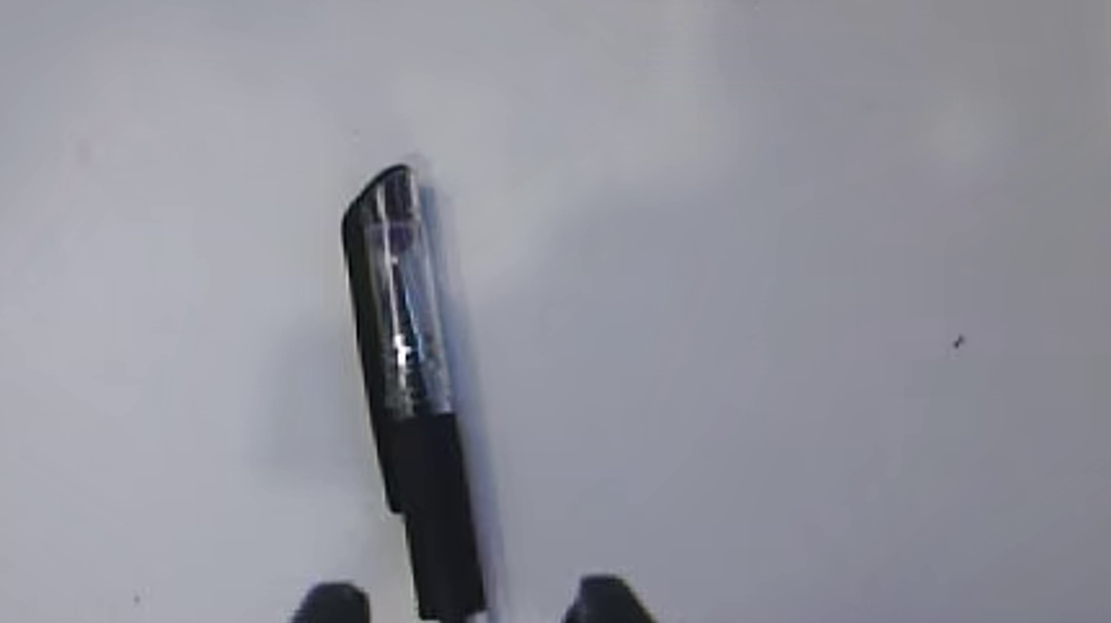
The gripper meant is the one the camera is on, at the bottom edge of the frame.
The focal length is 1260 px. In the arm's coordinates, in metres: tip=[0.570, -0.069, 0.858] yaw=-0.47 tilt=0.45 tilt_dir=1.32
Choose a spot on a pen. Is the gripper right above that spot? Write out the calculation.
Pen: pixel (425, 479)
Where the gripper would land: (497, 522)
Offset right in the image ≈ -0.010 m
Offset up in the image ≈ 0.007 m
Image right, in the arm's axes = (cos(yaw), sin(yaw)) = (cos(-0.47), sin(-0.47)) = (0.892, -0.453)
Image up, in the arm's axes = (-sin(yaw), cos(yaw)) = (0.453, 0.892)
Move = offset right × image right + offset up × image up = -0.010 × (0.892, -0.453) + 0.007 × (0.453, 0.892) = (-0.006, 0.011) m
Goal = tip + move = (0.570, -0.069) + (-0.006, 0.011) = (0.564, -0.058) m
Distance to move = √((-0.006)² + 0.011²) = 0.013 m
Lined up (within 0.02 m)? 0.013 < 0.02, so yes
